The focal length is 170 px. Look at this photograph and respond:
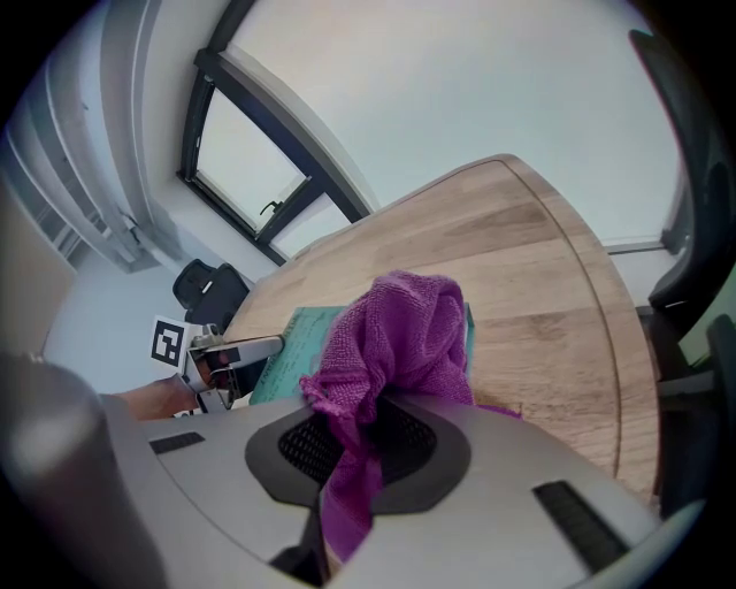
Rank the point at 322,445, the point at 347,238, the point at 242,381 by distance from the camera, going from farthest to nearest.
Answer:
the point at 347,238 → the point at 242,381 → the point at 322,445

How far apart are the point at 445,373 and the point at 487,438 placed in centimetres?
4.4

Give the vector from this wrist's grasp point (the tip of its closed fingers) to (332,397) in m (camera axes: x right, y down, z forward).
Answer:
(-0.009, -0.007, -0.032)

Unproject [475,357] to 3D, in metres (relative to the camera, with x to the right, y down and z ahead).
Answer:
(0.082, 0.043, 0.115)

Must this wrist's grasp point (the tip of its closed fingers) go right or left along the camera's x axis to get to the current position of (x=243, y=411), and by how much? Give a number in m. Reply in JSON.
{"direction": "left", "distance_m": 0.048}

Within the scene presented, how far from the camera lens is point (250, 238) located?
115.0 cm

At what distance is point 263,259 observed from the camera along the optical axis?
1248 mm

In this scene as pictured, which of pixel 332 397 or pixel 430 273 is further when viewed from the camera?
pixel 430 273

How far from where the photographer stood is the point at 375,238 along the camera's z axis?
32.7 cm

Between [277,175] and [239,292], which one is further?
[239,292]

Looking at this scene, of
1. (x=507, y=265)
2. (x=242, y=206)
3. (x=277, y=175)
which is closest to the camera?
(x=507, y=265)

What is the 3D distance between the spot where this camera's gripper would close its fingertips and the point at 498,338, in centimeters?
10.8

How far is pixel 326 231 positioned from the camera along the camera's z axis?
975 mm

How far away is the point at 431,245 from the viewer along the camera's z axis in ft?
0.706

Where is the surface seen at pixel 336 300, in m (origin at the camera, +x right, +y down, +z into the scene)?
(-0.050, 0.002, 0.280)

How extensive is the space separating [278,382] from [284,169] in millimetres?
981

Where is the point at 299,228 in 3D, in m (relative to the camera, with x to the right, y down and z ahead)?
(-0.422, -0.449, 1.009)

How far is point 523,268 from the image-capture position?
0.123 meters

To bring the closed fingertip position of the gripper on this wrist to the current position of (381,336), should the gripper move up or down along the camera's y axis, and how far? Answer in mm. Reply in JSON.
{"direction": "up", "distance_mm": 35}

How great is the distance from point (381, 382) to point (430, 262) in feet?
0.528

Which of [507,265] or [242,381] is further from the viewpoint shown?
[242,381]

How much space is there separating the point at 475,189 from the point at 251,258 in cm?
142.2

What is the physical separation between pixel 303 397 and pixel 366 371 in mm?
36

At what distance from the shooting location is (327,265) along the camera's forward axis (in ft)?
1.307

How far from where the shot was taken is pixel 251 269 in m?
1.167

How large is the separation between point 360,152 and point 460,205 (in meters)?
0.628

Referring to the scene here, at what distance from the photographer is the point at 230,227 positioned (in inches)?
41.12
